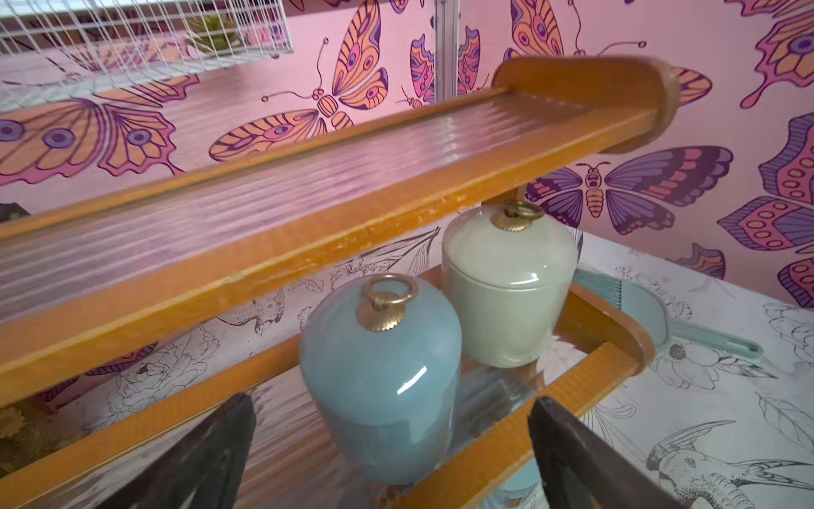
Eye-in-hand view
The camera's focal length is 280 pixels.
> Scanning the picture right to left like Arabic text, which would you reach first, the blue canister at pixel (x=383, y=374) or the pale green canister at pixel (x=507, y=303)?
the pale green canister
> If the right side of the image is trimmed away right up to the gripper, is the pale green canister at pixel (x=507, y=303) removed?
yes
